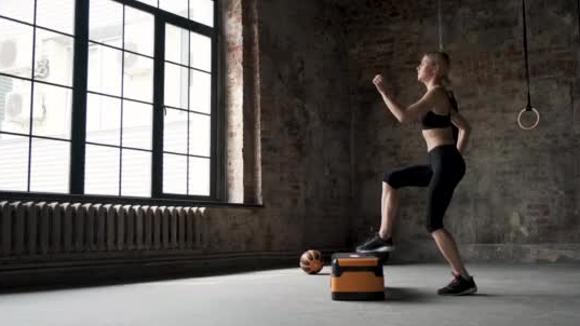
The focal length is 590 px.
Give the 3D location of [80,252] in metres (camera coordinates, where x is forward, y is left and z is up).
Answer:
(5.43, 1.92, -0.82)

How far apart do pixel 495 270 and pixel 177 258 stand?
11.4 feet

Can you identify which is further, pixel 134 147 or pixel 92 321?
pixel 134 147

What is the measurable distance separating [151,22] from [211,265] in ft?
9.40

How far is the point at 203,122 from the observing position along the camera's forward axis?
7.36 meters

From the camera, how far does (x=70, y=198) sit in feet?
18.0

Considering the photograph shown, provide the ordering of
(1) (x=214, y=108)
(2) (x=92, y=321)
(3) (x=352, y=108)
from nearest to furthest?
(2) (x=92, y=321) → (1) (x=214, y=108) → (3) (x=352, y=108)

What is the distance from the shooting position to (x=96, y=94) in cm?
605

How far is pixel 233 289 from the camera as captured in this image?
15.2 feet

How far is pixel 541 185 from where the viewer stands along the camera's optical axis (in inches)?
312

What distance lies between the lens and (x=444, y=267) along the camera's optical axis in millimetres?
7242

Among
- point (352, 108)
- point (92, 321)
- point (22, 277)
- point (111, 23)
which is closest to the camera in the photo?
point (92, 321)

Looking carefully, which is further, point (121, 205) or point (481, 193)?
point (481, 193)

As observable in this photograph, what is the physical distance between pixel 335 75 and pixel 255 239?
10.4 feet

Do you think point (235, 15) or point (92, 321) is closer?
point (92, 321)

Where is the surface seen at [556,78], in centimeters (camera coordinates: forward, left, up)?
(794, -360, 114)

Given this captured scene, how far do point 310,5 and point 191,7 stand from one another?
2.23m

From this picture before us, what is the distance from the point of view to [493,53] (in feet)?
27.6

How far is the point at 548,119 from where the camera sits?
795cm

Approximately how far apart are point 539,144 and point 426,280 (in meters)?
3.62

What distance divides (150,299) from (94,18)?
3.38m

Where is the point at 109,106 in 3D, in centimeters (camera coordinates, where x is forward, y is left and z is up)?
(617, 187, 59)

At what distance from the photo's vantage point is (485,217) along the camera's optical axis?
824 centimetres
